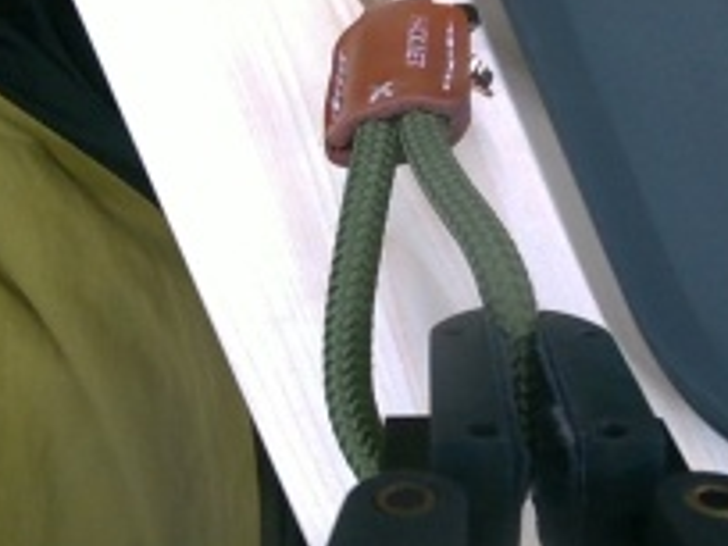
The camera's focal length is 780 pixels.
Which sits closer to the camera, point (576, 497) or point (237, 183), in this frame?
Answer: point (576, 497)
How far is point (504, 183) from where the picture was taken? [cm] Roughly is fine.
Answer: around 25 centimetres
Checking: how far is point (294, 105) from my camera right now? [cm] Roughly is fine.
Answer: around 26 centimetres
